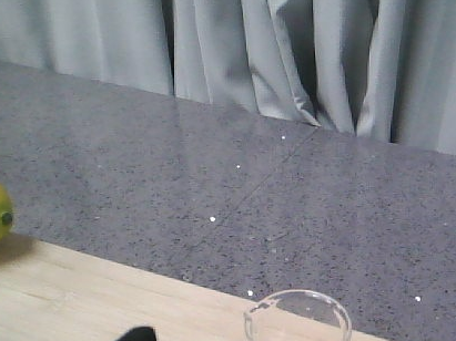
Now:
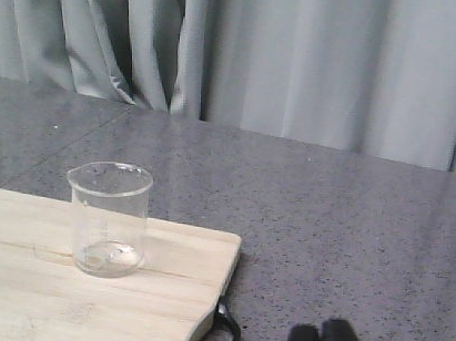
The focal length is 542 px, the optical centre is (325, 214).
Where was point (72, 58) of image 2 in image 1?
[255, 76]
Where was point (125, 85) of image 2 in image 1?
[309, 105]
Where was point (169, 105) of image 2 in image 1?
[355, 126]
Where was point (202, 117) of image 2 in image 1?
[392, 138]
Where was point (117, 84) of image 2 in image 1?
[300, 105]
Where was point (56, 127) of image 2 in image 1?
[238, 168]
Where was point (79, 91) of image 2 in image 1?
[262, 112]
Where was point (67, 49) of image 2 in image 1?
[249, 66]
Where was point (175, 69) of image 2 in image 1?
[365, 85]
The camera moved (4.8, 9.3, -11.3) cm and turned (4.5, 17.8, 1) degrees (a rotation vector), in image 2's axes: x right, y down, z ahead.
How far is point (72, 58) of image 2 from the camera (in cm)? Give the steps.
Same point in image 1: (255, 76)
Lens distortion: small
With the camera's turn undone = (255, 76) rotated by (-4.5, -17.8, -1) degrees = (71, 113)
Parallax in y = 113 − 58 = 55 px
Pixels from centre = 113 − 214 = -101 px
Depth = (focal length × move down − pixels from centre × move ahead) / parallax = (542 × 9.3 − (-101) × (-11.3)) / 55 = (5040.6 − 1141.3) / 55 = 3899.3 / 55 = 70.9 cm
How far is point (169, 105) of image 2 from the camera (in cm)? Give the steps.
Same point in image 1: (355, 126)
Lens distortion: small
With the camera's turn undone = (355, 126) rotated by (-4.5, -17.8, -1) degrees = (183, 168)
Parallax in y = 168 − 105 = 63 px
Pixels from centre = 168 − 214 = -46 px
Depth = (focal length × move down − pixels from centre × move ahead) / parallax = (542 × 9.3 − (-46) × (-11.3)) / 63 = (5040.6 − 519.8) / 63 = 4520.8 / 63 = 71.8 cm
